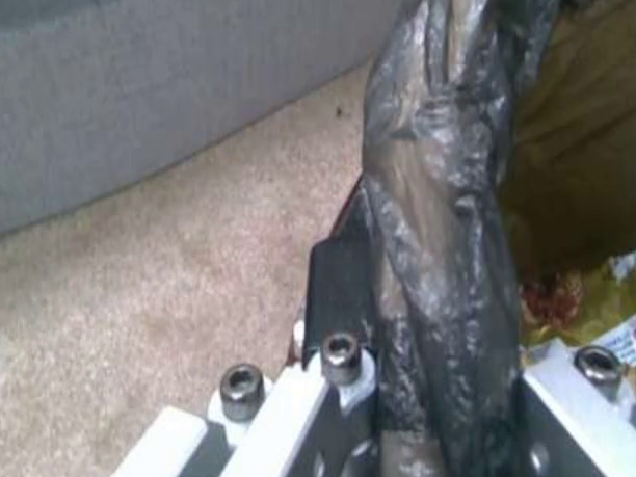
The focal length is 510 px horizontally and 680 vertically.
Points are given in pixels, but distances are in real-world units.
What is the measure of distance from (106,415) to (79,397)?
0.092ft

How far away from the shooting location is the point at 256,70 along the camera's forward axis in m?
0.54

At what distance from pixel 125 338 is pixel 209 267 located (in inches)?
3.61

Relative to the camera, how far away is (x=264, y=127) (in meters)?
0.59

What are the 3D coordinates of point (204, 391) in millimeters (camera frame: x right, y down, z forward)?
(-102, 103, 464)

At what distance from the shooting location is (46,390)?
0.46 meters

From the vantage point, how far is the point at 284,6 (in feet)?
1.68

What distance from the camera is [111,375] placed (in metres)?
0.46

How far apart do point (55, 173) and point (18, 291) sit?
0.300 ft

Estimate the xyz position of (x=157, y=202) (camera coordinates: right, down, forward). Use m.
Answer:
(-0.170, -0.029, 0.542)

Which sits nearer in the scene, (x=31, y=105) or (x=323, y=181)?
(x=31, y=105)

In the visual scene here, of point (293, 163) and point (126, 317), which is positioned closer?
point (126, 317)

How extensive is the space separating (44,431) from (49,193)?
6.70 inches

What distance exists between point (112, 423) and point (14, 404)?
86mm

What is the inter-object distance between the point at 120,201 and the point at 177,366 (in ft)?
0.52

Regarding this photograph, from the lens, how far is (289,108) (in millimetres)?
610

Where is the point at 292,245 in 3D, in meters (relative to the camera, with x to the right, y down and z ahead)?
(-0.027, 0.006, 0.532)

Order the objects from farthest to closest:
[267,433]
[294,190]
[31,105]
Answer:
1. [294,190]
2. [31,105]
3. [267,433]

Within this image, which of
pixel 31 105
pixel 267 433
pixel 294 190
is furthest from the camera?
pixel 294 190

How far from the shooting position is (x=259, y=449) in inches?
3.20

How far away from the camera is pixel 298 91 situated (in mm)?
608

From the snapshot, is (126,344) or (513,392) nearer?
(513,392)

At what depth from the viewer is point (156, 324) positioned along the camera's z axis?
0.49 m
